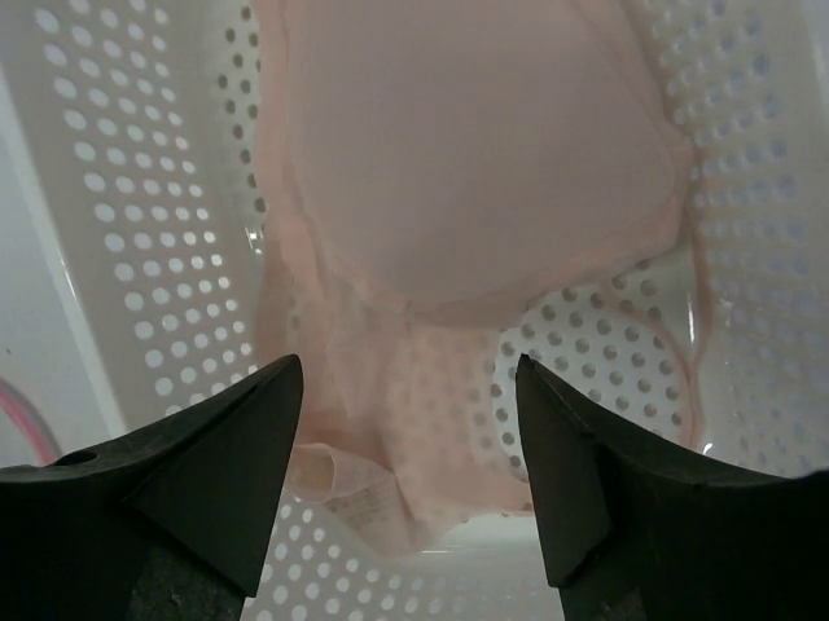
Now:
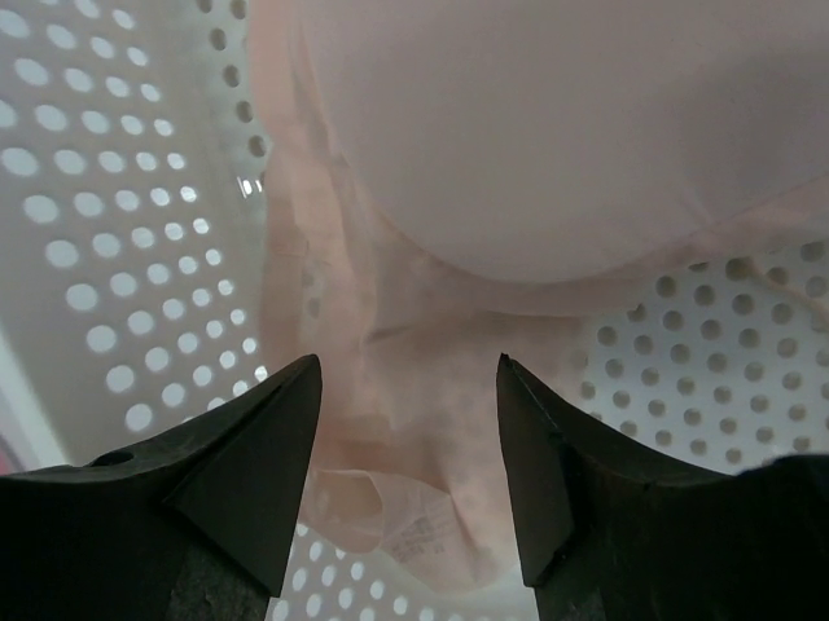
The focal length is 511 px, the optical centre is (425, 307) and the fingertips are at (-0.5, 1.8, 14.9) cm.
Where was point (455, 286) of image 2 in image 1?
[394, 308]
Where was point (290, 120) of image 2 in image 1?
[281, 188]
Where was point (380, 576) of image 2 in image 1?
[338, 541]
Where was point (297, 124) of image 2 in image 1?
[285, 191]
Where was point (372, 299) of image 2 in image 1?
[336, 317]
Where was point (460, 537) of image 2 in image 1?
[401, 510]
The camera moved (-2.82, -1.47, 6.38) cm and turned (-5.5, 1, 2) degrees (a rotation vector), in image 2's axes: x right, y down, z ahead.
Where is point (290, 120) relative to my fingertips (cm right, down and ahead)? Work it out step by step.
Match in image 1: (281, 188)
Lens distortion: small
Without the rotation = (281, 188) rotated by (5.5, -1, -2) degrees = (262, 140)
Disparity in x = 262 − 290 = -28 px
Pixels from centre = 262 − 425 = -163 px
Depth = (focal length × move right − pixels from centre × move ahead) ÷ disparity = (511 × (-2.82) − (-163) × 6.38) ÷ (-28) = (-1441.02 − (-1039.94)) ÷ (-28) = -401.08 ÷ (-28) = 14.3 cm
Right of the camera = (x − centre x) × depth ÷ focal length = (290 − 425) × 14.3 ÷ 511 = -3.8 cm
Down from the camera = (y − centre y) × depth ÷ focal length = (120 − 307) × 14.3 ÷ 511 = -5.2 cm
Offset = (right, down, depth) − fingertips = (-3.8, -5.2, 14.3) − (-0.5, 1.8, 14.9) = (-3.3, -7.0, -0.6) cm
Would closing now pinch that exact spot? no
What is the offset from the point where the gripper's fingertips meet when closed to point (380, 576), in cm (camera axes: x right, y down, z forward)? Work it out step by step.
Match in image 1: (338, 541)
Lens distortion: small
Without the rotation = (338, 541) rotated by (5.5, -1, -2) degrees = (339, 487)
Disparity in y = 487 − 576 = -89 px
Pixels from centre = 487 − 307 = 180 px
Depth = (focal length × move down − pixels from centre × move ahead) ÷ disparity = (511 × (-1.47) − 180 × 6.38) ÷ (-89) = (-751.17 − 1148.4) ÷ (-89) = -1899.57 ÷ (-89) = 21.3 cm
Right of the camera = (x − centre x) × depth ÷ focal length = (380 − 425) × 21.3 ÷ 511 = -1.9 cm
Down from the camera = (y − centre y) × depth ÷ focal length = (576 − 307) × 21.3 ÷ 511 = 11.2 cm
Offset = (right, down, depth) − fingertips = (-1.9, 11.2, 21.3) − (-0.5, 1.8, 14.9) = (-1.4, 9.4, 6.4) cm
Would closing now pinch that exact spot? no
